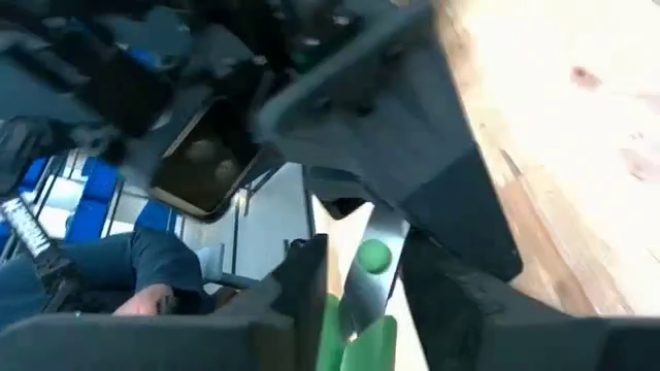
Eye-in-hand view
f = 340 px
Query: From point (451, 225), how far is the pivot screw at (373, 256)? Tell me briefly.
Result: Somewhere around 2.6 centimeters.
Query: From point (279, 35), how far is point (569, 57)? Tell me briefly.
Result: Somewhere around 24.2 centimeters.
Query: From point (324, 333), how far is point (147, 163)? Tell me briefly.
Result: Somewhere around 8.0 centimeters.
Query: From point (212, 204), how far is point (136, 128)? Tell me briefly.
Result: Somewhere around 4.1 centimeters.
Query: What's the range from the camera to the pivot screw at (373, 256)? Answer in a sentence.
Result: The depth is 10.6 centimeters.
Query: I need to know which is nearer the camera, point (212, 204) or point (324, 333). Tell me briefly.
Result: Point (324, 333), it seems.
